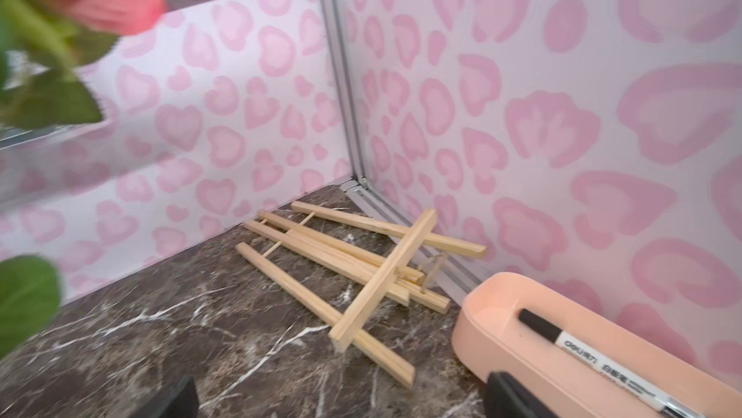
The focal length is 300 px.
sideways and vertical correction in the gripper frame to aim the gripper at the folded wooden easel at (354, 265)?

23 mm to the right, 138 mm down

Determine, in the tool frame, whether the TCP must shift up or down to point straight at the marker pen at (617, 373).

down

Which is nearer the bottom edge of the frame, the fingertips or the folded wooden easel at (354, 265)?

the fingertips

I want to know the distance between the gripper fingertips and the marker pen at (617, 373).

307 mm

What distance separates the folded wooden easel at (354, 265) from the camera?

402 mm

